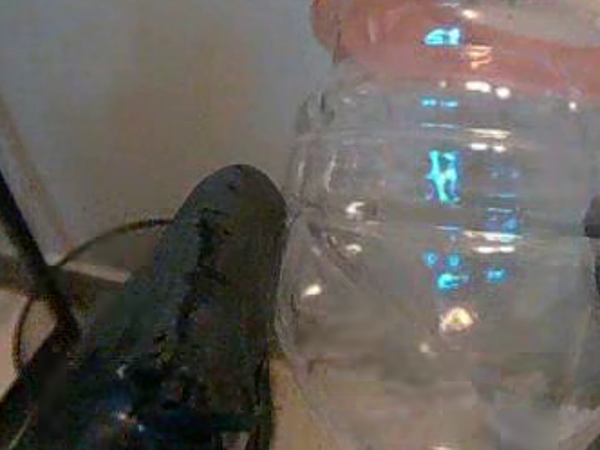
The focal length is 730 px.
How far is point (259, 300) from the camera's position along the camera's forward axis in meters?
0.09

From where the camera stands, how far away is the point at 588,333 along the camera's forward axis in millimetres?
81

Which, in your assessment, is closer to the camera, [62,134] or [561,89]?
[561,89]

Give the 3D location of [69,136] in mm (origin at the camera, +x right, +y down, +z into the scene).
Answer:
(-262, -103, 872)

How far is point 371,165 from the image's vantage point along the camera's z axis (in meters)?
0.09

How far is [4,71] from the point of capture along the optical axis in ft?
2.79

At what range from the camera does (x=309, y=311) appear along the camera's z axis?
0.09 m

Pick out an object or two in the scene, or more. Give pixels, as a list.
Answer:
- empty clear plastic bottle [476,241]

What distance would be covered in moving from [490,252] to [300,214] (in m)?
0.02

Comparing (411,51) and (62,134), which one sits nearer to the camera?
(411,51)

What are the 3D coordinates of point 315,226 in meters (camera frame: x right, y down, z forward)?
(0.002, 0.000, 0.089)

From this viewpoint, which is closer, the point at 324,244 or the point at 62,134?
the point at 324,244

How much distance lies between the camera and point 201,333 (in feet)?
0.23

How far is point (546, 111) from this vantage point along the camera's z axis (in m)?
0.08

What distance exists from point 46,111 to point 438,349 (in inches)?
33.51

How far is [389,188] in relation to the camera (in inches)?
3.30

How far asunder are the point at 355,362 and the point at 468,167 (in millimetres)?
26
